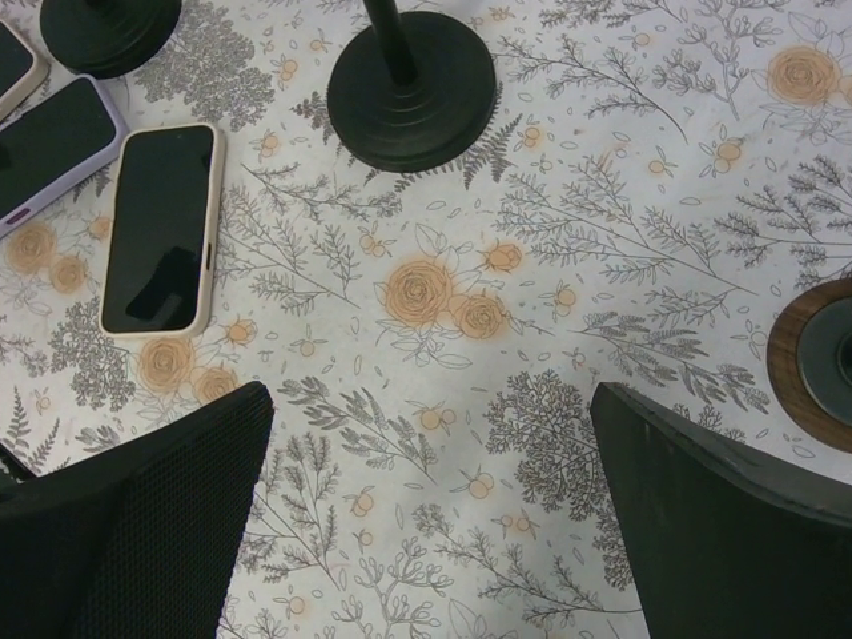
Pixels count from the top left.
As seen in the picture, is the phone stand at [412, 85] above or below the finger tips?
above
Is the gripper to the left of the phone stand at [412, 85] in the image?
no
